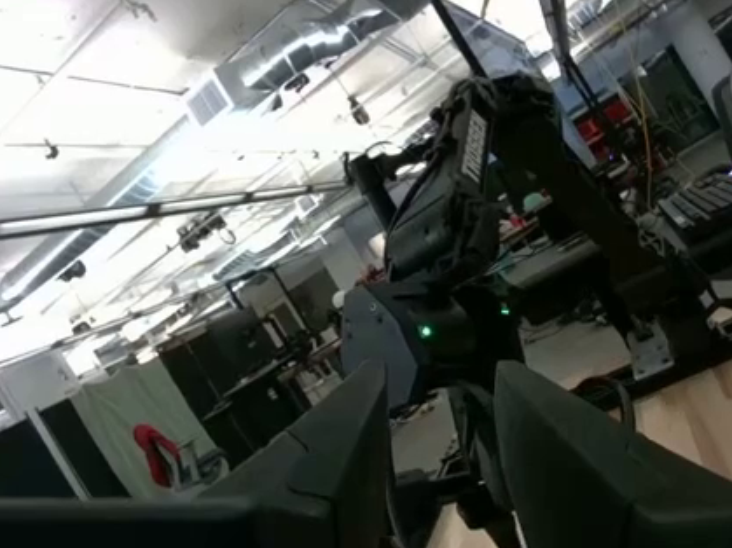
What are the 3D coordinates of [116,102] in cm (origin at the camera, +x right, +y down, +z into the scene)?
(-166.7, -115.0, 385.8)

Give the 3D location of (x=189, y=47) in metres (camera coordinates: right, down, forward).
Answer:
(-1.153, -1.482, 3.769)

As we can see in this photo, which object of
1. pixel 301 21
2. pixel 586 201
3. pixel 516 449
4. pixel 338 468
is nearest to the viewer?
pixel 338 468

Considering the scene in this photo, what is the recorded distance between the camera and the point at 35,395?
4664 mm

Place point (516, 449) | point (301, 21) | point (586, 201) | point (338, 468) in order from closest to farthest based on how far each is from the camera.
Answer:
point (338, 468) → point (516, 449) → point (586, 201) → point (301, 21)

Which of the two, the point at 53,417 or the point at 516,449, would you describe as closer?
the point at 516,449

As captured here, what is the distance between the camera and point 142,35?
3446 millimetres

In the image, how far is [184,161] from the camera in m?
4.579

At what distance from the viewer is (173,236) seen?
200.77 inches

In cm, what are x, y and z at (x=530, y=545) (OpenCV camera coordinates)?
(2.5, 4.2, 8.5)

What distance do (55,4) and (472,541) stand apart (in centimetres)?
329.9

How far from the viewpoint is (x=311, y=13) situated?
3.885m

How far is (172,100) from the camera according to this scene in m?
4.172

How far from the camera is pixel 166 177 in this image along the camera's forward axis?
15.132 ft

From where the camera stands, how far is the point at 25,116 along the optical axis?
3.496 metres

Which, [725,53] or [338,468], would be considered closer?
[338,468]

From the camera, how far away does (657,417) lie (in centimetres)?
64.3

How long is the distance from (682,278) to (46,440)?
4.639 meters

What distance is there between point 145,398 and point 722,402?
460.0 cm

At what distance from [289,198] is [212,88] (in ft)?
4.968

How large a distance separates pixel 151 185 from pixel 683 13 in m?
4.518

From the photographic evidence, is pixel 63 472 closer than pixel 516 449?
No

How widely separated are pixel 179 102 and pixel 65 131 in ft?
2.629
